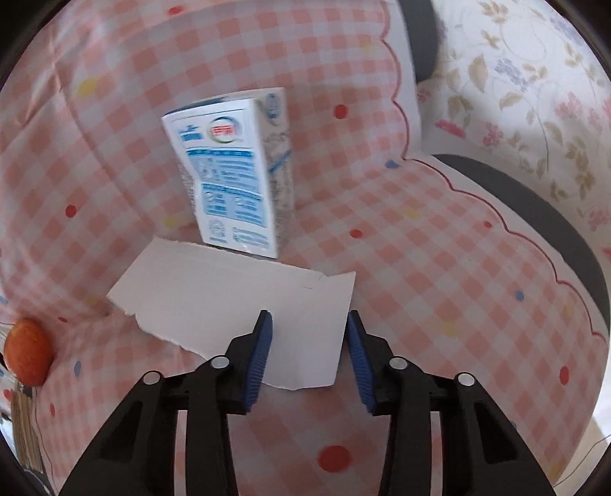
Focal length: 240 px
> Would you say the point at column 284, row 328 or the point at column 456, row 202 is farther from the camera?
It's the point at column 456, row 202.
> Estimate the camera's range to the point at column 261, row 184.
That's 120 mm.
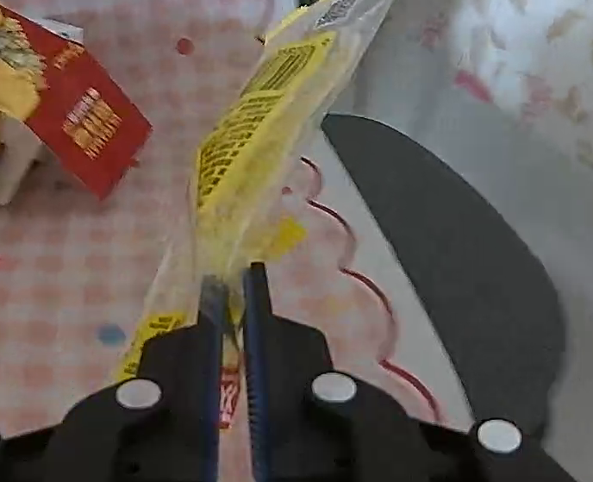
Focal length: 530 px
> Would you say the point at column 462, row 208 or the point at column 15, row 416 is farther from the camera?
It's the point at column 462, row 208.
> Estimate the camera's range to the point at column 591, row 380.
That's 565 mm.
